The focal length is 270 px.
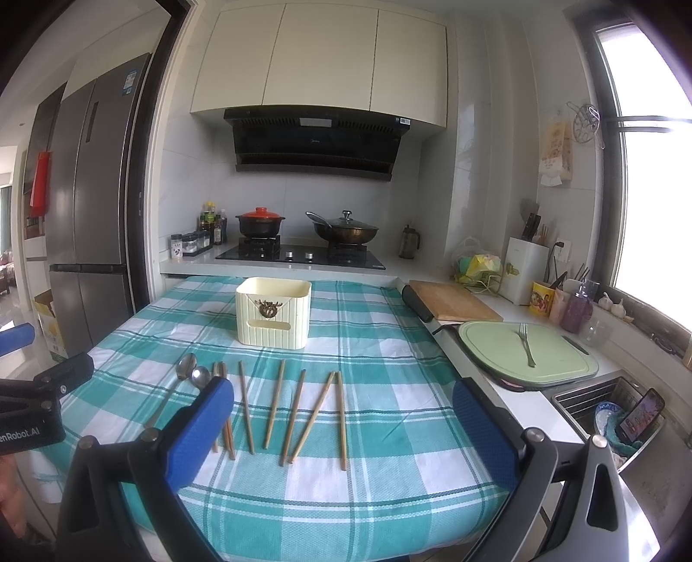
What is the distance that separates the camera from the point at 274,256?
1.196 m

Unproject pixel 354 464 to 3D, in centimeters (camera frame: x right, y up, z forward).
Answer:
(1.6, -22.5, 31.1)

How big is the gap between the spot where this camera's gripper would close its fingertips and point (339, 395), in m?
0.351

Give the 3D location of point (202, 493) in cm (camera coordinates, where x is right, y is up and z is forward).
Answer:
(-16.8, -23.4, 22.3)

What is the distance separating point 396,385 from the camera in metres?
0.490

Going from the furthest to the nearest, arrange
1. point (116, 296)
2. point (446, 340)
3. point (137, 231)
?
1. point (116, 296)
2. point (137, 231)
3. point (446, 340)

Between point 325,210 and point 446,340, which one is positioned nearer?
point 446,340

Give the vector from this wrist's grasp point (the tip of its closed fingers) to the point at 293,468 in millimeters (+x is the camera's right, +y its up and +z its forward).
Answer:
(-64, -185, 164)

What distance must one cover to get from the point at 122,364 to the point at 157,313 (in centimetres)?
26.9

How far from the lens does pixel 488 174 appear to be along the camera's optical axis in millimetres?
997

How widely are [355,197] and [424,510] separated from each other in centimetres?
151.3

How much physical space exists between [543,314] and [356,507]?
36.02 inches

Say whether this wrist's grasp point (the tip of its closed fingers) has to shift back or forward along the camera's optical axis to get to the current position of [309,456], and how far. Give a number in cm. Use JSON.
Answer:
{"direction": "forward", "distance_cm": 18.8}

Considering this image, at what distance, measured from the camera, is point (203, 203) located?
134.5cm

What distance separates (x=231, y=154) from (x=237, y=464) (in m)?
1.608

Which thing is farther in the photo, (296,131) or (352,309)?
(296,131)

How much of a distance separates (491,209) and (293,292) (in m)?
0.943

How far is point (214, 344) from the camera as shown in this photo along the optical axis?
1.826ft

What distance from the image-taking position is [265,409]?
15.62 inches

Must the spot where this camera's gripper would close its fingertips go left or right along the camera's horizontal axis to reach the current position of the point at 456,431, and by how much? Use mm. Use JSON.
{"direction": "right", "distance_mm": 187}

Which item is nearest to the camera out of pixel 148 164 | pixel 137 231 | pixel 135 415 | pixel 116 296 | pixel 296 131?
pixel 135 415

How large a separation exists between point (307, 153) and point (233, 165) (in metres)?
0.481

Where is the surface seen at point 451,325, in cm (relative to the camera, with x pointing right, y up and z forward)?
(26.7, -6.4, 60.8)

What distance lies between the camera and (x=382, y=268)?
114.2cm

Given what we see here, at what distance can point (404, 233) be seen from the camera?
1.459 metres

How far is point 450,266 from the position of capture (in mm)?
1130
